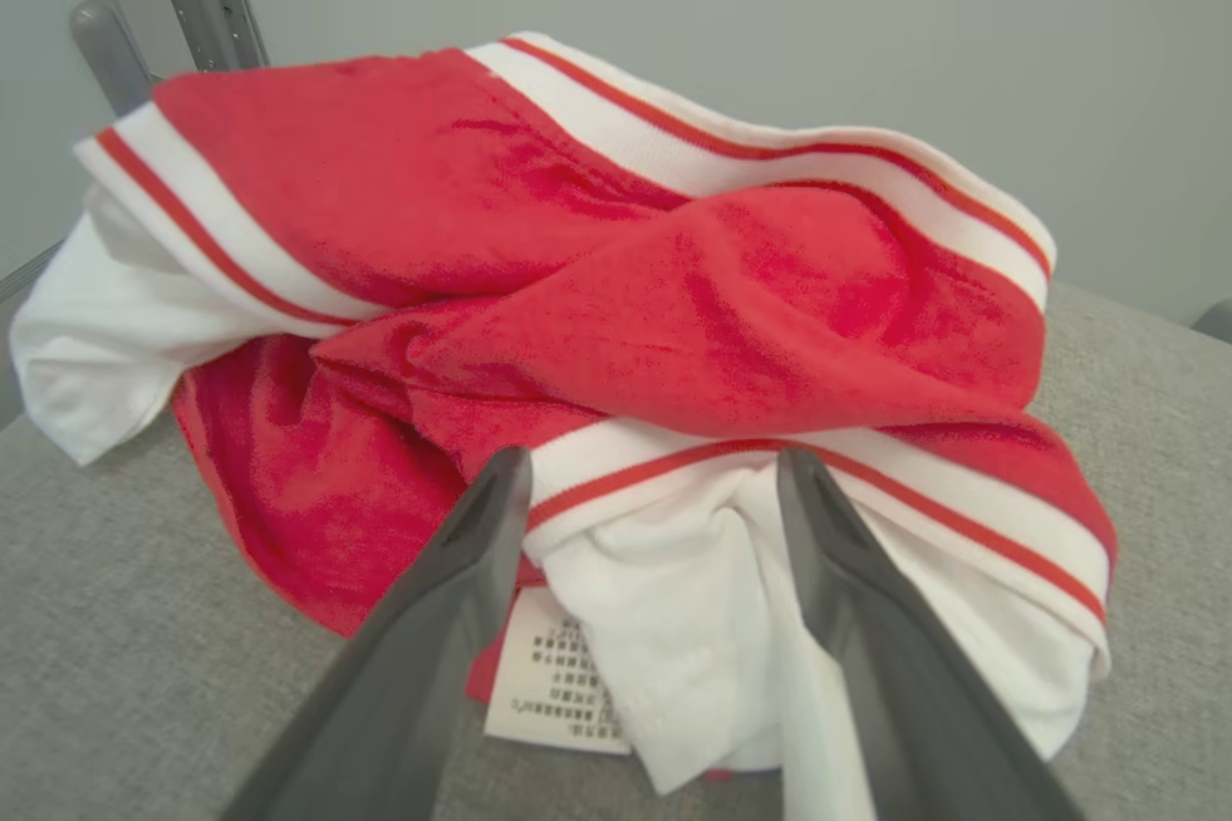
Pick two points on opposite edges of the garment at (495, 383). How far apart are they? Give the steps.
Actual size ~ 23.7 cm
Edges: (53, 262), (1113, 554)
Apparent size = sqrt((1113 - 53)**2 + (554 - 262)**2) = 1099 px
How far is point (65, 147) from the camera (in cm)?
50.6
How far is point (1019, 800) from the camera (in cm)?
5.4
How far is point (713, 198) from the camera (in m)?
0.125
